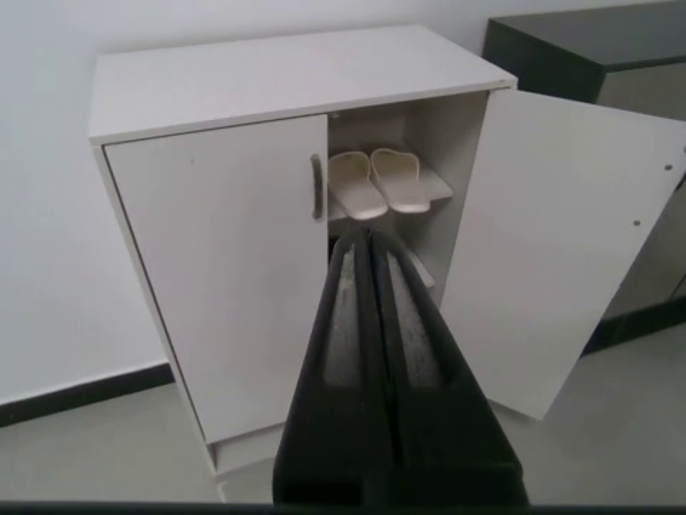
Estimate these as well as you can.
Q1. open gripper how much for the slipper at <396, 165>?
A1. 7.5 centimetres

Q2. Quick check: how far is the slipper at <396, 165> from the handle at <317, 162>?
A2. 25.6 centimetres

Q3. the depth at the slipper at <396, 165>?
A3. 77.0 centimetres

